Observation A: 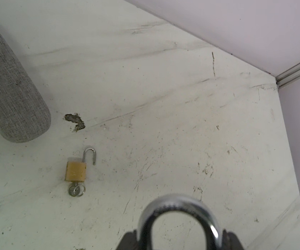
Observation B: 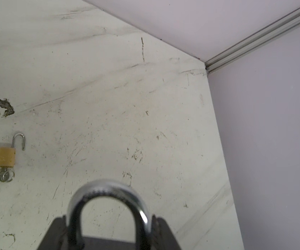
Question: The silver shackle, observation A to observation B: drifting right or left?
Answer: Left

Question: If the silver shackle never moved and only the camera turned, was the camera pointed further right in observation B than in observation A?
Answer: Yes

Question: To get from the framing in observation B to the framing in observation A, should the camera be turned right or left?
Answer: Left

